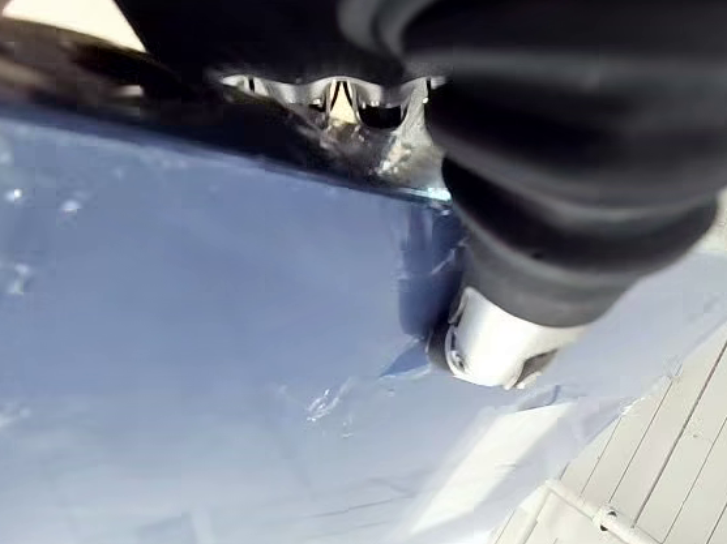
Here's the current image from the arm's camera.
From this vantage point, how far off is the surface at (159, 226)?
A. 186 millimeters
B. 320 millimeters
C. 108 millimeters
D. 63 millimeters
D
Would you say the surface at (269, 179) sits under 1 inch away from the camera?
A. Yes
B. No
B
